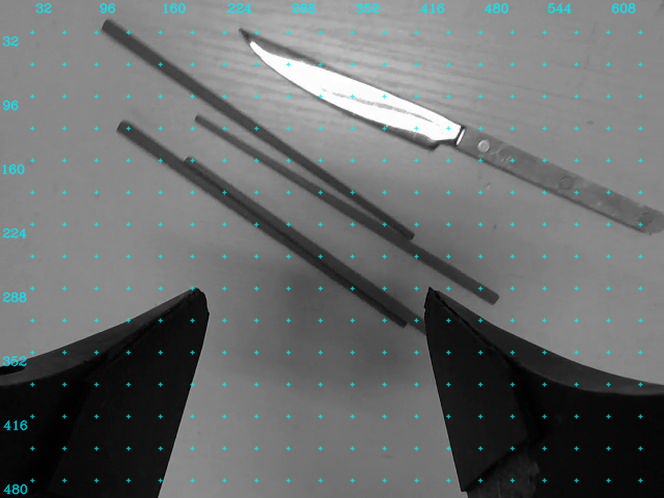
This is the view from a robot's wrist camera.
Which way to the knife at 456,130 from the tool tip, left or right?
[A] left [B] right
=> [B]
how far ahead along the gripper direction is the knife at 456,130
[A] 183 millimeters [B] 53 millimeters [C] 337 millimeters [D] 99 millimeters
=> [D]
